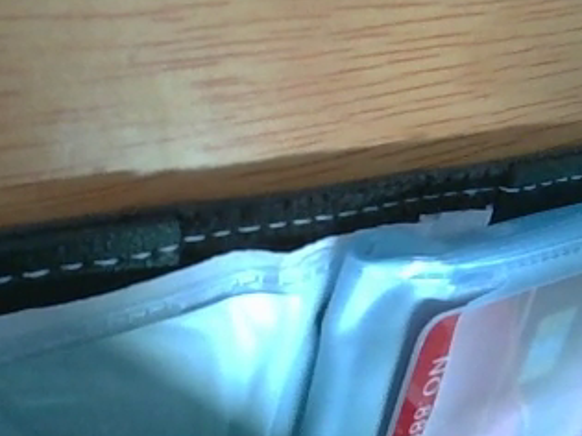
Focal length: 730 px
Between the red credit card @ column 503, row 420 and point column 446, row 346, how far is it in centimeters? Round it. Format: JSON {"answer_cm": 3}
Estimate the true distance between point column 145, row 252 and point column 313, row 226. Use centimeters. Round it. Format: JSON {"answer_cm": 2}
Is the red credit card @ column 503, row 420 located more distant from the camera compared to point column 379, row 242? Format: JSON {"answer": true}
What is the direct line distance between point column 340, row 8 and point column 569, row 63 in centimeters? Round it. Format: JSON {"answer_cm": 4}
Camera distance of point column 363, row 109 in centimeters? Round it. Format: JSON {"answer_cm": 7}
